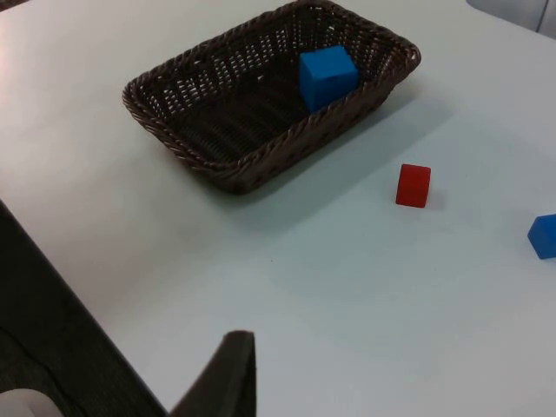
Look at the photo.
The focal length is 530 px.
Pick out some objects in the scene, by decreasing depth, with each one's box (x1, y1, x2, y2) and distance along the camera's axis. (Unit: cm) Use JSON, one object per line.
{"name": "dark brown wicker basket", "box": [122, 0, 420, 194], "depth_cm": 62.4}
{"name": "blue cube", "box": [299, 46, 359, 113], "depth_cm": 56.0}
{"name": "red cube", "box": [396, 164, 431, 208], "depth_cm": 50.2}
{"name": "blue cube", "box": [527, 215, 556, 259], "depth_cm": 46.4}

